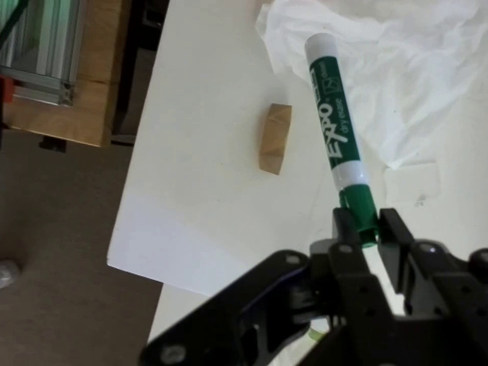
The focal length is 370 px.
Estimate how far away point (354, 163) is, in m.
0.184
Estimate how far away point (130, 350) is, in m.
1.581
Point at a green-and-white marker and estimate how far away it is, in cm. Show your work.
Pixel: (338, 117)
Edges: (324, 144), (355, 136)
Size in the image = sqrt((355 - 324)**2 + (144 - 136)**2) = 32 px
True size ~ 1.6 cm
Distance from the camera = focal length * true size / size in the image = 370 * 1.6 / 32 = 18.5 cm
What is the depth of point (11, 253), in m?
1.516
